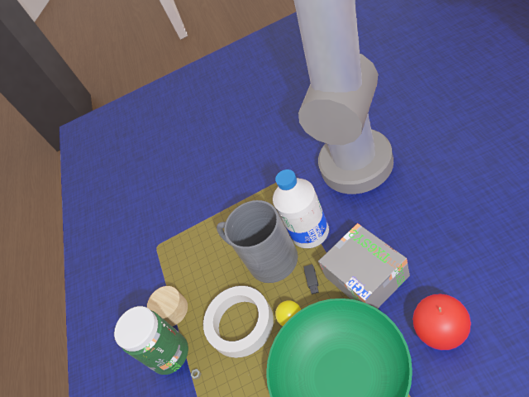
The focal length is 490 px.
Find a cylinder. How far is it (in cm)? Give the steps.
Position in the image: (169, 304)
Edge pixels: (154, 293), (184, 315)
Span in pixels = √((184 - 154)² + (315 - 293)²) = 37 px
Real span ≈ 6.5 cm
Depth = focal length · real span / span in pixels = 490 · 6.5 / 37 = 86.1 cm
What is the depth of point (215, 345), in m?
0.75
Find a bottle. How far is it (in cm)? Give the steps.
Position in the image: (300, 210)
Edge pixels: (281, 217), (317, 199)
Span in pixels = √((317 - 281)² + (217 - 199)²) = 40 px
Real span ≈ 6.2 cm
Depth = focal length · real span / span in pixels = 490 · 6.2 / 40 = 76.0 cm
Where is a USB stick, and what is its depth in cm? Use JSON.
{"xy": [312, 279], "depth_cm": 78.2}
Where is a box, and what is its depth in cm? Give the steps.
Position in the image: (364, 267)
Edge pixels: (339, 241), (392, 293)
Span in pixels = √((392 - 339)² + (293 - 241)²) = 74 px
Real span ≈ 10.7 cm
Depth = focal length · real span / span in pixels = 490 · 10.7 / 74 = 70.9 cm
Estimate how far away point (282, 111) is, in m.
1.05
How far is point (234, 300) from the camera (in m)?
0.80
